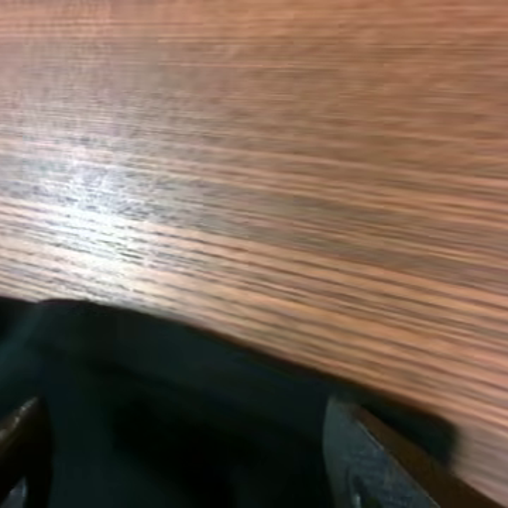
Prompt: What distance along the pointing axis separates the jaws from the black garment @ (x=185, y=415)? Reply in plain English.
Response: In the gripper's forward direction, the gap from the tips to the black garment @ (x=185, y=415) measures 1.7 centimetres.

